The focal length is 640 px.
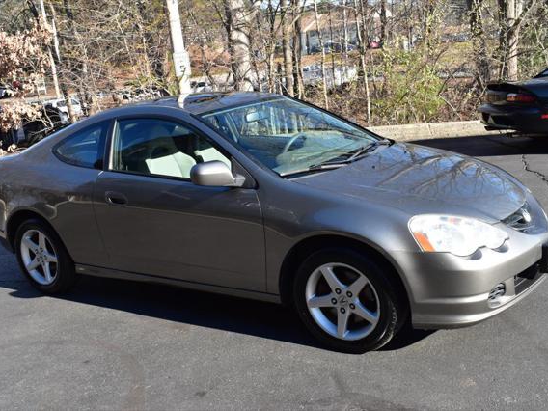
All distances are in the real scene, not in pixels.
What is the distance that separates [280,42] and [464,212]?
10.0 m

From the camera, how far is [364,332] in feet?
12.5

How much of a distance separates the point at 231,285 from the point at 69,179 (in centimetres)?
165

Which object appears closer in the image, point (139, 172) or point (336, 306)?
point (336, 306)

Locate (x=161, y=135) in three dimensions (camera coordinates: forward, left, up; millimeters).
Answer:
(4673, 817, 508)

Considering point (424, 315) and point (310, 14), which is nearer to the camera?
point (424, 315)

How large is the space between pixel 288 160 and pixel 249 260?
0.72 meters

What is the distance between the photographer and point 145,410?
11.5 feet

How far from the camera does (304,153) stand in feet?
14.6

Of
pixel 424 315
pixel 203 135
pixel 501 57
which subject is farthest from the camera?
pixel 501 57

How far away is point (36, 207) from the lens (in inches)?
205

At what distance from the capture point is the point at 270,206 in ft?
13.0

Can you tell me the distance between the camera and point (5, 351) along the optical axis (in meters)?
4.50

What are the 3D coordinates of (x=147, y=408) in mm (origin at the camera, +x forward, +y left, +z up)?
(3536, 698, -1117)

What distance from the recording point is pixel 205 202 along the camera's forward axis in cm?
424

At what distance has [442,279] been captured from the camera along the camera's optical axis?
11.5ft

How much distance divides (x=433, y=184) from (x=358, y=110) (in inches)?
375

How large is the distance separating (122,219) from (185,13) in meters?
10.8

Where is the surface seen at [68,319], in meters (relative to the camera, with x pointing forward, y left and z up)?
(4.94, 1.58, -0.88)

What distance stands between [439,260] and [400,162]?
1098mm

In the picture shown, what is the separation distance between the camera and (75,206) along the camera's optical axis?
4.93 meters

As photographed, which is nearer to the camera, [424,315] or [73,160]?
[424,315]

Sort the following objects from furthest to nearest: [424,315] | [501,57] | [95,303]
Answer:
[501,57]
[95,303]
[424,315]
